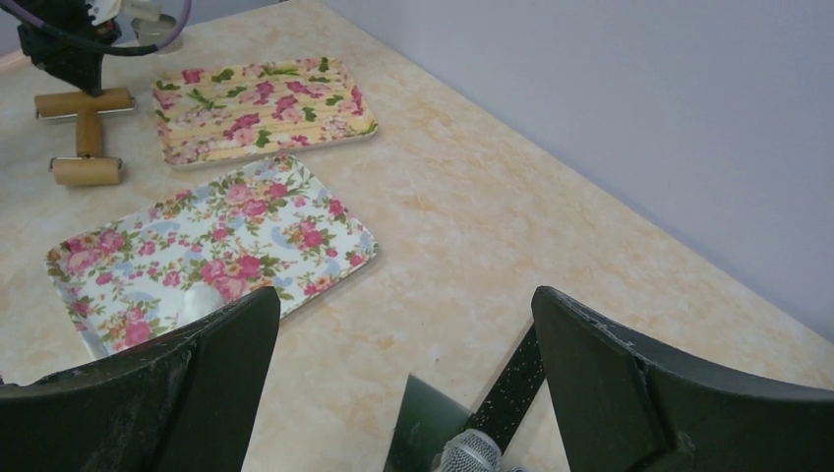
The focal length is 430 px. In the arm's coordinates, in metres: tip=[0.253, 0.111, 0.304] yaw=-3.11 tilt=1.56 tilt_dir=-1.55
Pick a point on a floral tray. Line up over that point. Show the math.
Floral tray: pixel (253, 231)
Where the gripper would land: below the picture
Error right in the picture ~ -0.142 m
Error up in the picture ~ 0.254 m
Picture right, in the arm's axes = (cos(yaw), sin(yaw)) = (cos(-3.11), sin(-3.11)) = (-1.000, -0.032)
Picture up, in the arm's axes = (-sin(yaw), cos(yaw)) = (0.032, -1.000)
Move = error right * picture right + error up * picture up = -0.142 * (-1.000, -0.032) + 0.254 * (0.032, -1.000) = (0.150, -0.249) m
New position = tip + move = (0.253, 0.111) + (0.150, -0.249) = (0.403, -0.138) m
Length of the move = sqrt(0.150**2 + (-0.249)**2) = 0.291 m
Already lined up (within 0.02 m)? 0.291 >= 0.02, so no
